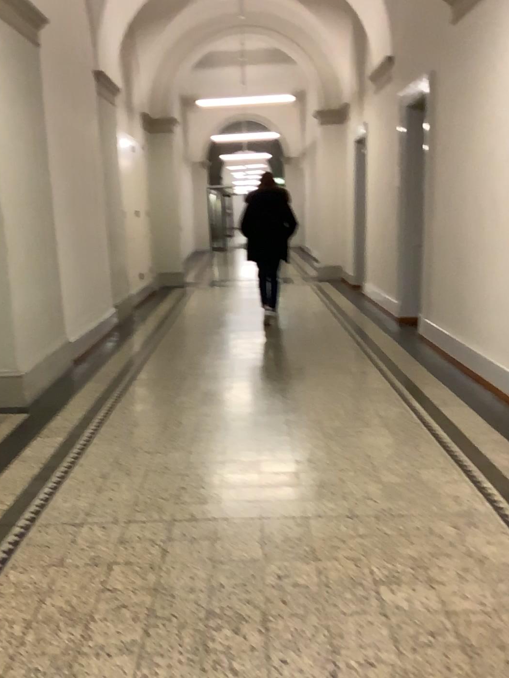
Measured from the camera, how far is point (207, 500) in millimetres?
3644

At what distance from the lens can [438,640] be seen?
7.95 ft

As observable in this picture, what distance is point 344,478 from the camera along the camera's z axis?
3911 mm

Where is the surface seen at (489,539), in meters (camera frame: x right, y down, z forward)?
(0.96, 0.83, 3.15)

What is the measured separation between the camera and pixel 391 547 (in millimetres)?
3103

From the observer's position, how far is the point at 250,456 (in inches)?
168

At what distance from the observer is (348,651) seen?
237cm

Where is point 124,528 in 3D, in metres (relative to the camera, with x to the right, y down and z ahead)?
(-0.57, 0.84, 3.32)

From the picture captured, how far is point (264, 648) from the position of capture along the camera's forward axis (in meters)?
2.40

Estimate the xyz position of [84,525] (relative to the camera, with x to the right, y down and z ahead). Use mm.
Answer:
(-762, 837, 3374)

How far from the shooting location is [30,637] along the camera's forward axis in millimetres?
2480

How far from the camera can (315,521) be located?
11.0 feet
